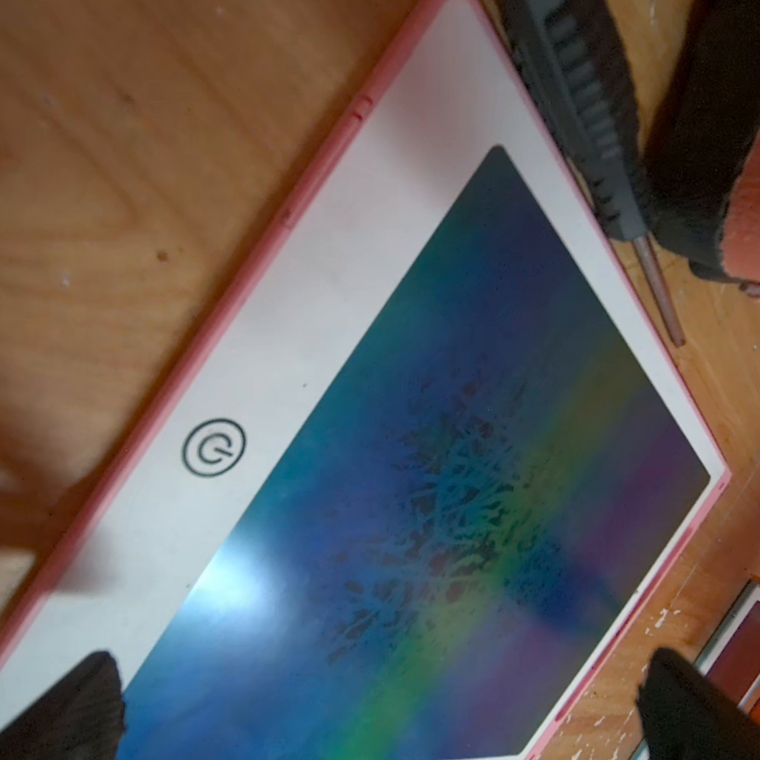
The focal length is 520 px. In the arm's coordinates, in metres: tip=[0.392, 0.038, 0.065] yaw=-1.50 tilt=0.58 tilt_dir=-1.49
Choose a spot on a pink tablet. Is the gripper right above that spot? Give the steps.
Pink tablet: pixel (417, 475)
Going straight down, the gripper lands at: (283, 536)
Gap right in the picture ≈ 0.040 m
Gap up in the picture ≈ 0.001 m
Picture right, in the arm's axes = (cos(yaw), sin(yaw)) = (cos(-1.50), sin(-1.50)) = (0.071, -0.997)
Picture up, in the arm's axes = (-sin(yaw), cos(yaw)) = (0.997, 0.071)
Move = gap right · picture right + gap up · picture up = 0.040 · (0.071, -0.997) + 0.001 · (0.997, 0.071) = (0.004, -0.040) m
Target = tip + move = (0.392, 0.038) + (0.004, -0.040) = (0.396, -0.002) m
Distance to move = √(0.004² + (-0.040)²) = 0.040 m
Lined up (within 0.02 m)? 0.040 ≥ 0.02, so no
